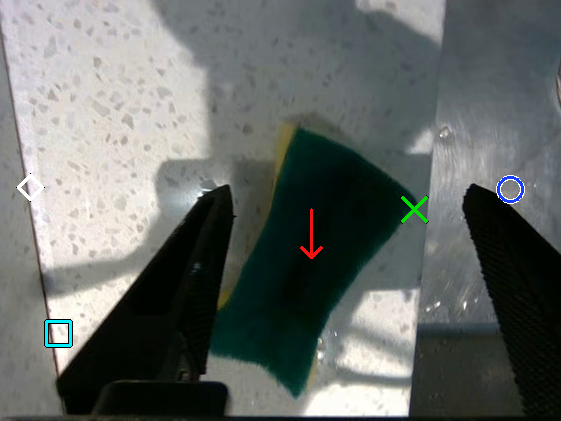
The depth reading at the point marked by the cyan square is seventeen centimetres.
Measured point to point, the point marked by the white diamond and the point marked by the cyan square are six centimetres apart.
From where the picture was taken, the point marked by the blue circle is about thirty-six centimetres away.
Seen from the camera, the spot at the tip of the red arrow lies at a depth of twelve centimetres.
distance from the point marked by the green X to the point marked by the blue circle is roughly twenty-seven centimetres
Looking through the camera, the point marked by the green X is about fifteen centimetres away.
